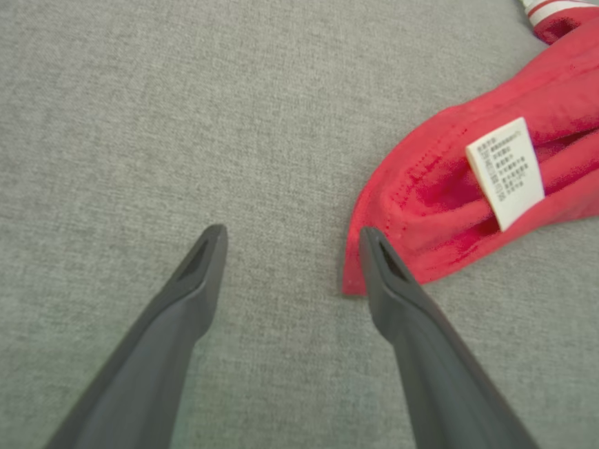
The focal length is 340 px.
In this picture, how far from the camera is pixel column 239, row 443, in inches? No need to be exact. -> approximately 4 in
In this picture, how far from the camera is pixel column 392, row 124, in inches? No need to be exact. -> approximately 6 in
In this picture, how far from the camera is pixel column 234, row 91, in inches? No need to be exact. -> approximately 5 in
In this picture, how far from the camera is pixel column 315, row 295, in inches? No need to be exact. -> approximately 4 in
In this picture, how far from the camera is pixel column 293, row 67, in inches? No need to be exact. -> approximately 6 in
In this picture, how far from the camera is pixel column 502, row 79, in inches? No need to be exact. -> approximately 8 in
